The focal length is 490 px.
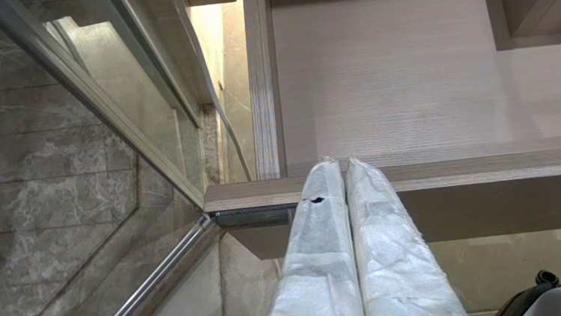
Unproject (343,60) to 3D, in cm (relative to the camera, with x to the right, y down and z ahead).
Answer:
(5.3, -8.5, 43.2)

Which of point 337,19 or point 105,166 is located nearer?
point 337,19

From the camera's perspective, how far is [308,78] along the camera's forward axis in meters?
0.43

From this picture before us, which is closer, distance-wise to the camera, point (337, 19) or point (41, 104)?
point (337, 19)

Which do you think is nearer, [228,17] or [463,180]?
[463,180]

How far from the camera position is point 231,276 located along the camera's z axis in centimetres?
57.9

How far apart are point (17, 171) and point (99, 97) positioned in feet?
1.19

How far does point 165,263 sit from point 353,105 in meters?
0.30

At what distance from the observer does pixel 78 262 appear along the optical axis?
565mm

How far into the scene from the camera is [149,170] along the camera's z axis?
616 mm

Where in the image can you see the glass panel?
[9,169]

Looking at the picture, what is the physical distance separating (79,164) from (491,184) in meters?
0.52

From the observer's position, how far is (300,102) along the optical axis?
42.4 centimetres

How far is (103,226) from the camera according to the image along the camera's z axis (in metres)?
0.58

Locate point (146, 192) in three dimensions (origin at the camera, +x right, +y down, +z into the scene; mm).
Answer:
(-171, 43, 605)

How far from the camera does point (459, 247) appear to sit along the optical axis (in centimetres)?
58.0

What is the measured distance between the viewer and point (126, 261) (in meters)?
0.56

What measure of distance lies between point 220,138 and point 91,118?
170 mm
